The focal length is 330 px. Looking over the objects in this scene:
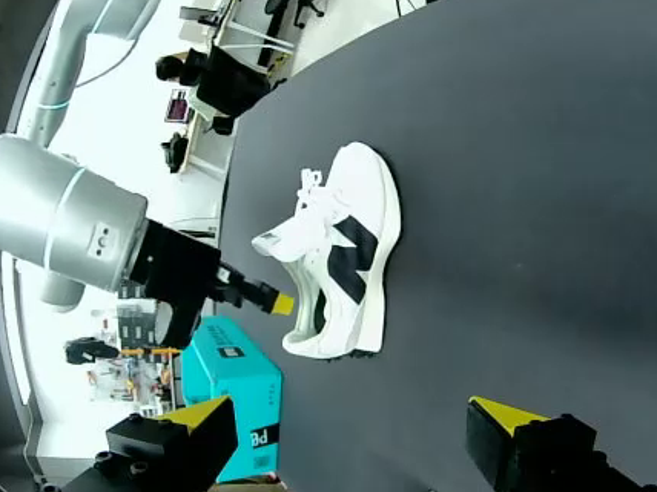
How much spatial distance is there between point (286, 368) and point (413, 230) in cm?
41.2

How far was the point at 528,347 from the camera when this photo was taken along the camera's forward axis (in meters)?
0.248

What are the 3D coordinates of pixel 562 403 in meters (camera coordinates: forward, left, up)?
(0.207, -0.208, -0.136)

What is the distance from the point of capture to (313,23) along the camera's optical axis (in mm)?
2507

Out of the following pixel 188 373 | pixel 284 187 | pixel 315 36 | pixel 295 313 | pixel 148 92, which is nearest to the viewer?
pixel 295 313

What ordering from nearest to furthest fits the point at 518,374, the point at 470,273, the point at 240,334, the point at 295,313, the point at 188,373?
the point at 518,374 → the point at 470,273 → the point at 295,313 → the point at 240,334 → the point at 188,373

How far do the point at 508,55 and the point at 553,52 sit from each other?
57mm

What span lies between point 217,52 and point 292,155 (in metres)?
2.023

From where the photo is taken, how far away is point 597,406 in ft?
0.582

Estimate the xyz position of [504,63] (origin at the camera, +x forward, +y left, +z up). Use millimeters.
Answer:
(289, -193, 217)

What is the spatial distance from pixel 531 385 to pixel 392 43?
1.705ft

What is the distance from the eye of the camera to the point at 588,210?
0.214m

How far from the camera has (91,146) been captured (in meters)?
2.446

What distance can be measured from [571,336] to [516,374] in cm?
6.8

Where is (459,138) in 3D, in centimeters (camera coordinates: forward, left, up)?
(34.0, -14.9, 12.8)

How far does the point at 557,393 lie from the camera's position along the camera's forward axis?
0.700ft

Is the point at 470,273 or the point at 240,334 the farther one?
the point at 240,334

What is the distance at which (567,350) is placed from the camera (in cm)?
21.6

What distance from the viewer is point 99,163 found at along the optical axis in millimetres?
2513

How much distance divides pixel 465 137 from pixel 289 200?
41.9 cm

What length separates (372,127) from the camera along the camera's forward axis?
473mm

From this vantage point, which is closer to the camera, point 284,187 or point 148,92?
point 284,187

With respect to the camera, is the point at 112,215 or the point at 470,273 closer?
the point at 112,215
